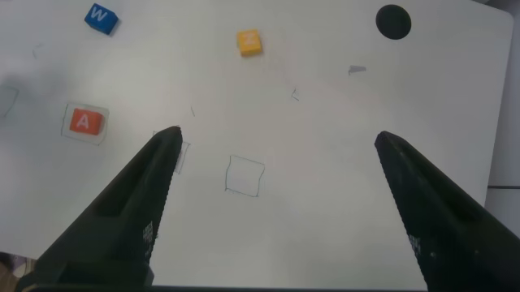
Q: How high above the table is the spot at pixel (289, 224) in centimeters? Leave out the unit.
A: 0.0
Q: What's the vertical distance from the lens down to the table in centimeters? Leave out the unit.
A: 36.9
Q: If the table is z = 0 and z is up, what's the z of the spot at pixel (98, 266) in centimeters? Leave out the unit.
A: 29.4
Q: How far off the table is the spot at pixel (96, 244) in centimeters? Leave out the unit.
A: 29.0
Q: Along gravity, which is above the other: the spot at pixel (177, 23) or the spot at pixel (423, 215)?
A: spot at pixel (423, 215)
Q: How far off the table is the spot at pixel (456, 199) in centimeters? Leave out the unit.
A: 29.3
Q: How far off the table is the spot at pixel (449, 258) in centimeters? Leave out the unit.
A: 29.7
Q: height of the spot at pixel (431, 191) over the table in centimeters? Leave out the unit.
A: 28.9
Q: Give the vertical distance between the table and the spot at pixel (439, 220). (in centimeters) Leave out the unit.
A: 29.4
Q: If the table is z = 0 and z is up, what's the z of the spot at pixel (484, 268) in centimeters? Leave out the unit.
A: 30.8
